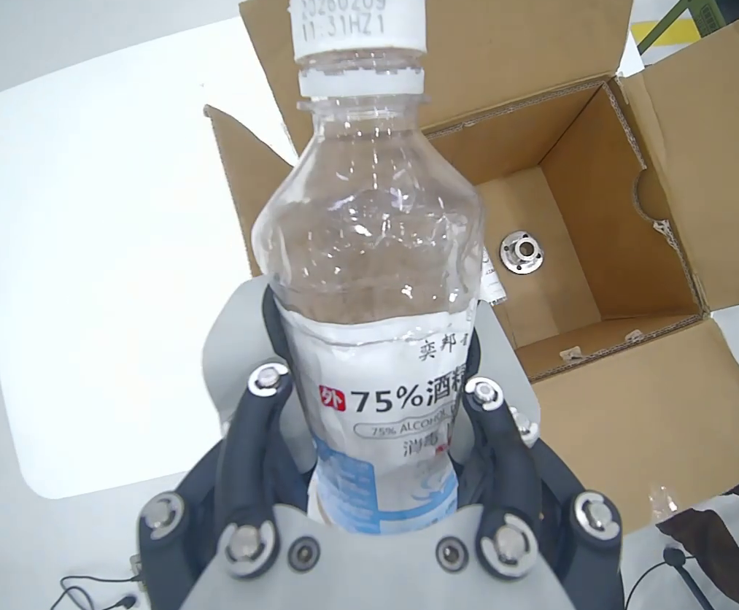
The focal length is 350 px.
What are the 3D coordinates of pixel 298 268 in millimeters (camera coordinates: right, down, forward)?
(-16, -8, 80)

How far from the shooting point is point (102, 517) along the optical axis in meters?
1.000

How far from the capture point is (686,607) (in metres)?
0.954

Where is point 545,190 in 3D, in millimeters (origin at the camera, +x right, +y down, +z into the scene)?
(233, -152, 451)

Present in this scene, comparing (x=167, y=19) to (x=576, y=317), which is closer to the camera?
(x=576, y=317)

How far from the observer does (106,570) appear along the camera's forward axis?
0.987 metres

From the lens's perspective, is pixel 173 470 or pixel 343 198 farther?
pixel 173 470

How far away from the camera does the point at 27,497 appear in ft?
3.296

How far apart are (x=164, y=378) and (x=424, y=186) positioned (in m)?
0.495

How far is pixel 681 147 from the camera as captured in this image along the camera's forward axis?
0.279 meters

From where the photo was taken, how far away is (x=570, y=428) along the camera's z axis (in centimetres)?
26.9

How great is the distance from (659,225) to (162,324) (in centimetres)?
57.7

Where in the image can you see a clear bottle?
(367, 249)

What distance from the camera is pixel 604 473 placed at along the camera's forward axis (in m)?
0.260

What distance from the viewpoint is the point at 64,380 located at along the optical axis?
46.3 cm

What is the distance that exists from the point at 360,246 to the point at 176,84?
0.527 m

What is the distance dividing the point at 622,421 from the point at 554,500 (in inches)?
10.02

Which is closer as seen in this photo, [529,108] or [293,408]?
[293,408]
